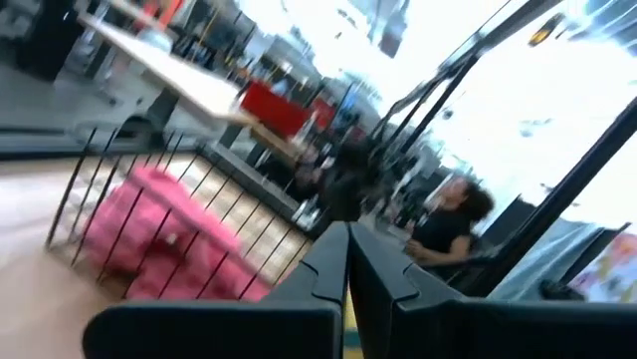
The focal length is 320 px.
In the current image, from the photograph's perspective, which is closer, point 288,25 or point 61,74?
point 61,74

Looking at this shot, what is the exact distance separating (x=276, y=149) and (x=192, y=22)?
4.203 m

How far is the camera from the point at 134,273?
1.079ft

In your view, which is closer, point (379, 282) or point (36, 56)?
point (379, 282)

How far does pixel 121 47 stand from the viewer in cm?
141.0

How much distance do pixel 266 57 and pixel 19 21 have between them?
9.019 ft

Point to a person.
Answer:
(453, 224)

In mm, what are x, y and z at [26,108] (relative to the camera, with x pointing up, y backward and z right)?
(504, -2170, -2002)

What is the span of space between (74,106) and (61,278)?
3.050 meters

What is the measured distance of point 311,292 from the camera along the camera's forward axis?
0.061 m

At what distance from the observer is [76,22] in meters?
2.750

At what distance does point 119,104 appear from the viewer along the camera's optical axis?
3311 mm

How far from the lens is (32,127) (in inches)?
80.05

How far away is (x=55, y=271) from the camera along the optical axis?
0.285 metres

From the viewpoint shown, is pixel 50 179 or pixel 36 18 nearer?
pixel 50 179

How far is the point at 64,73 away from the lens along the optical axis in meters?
3.099

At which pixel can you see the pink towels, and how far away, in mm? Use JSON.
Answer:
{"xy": [164, 234], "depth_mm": 273}

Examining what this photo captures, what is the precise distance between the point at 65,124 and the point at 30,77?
72.0 centimetres

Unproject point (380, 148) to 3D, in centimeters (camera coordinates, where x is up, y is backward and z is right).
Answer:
(6.6, -62.6, 11.6)
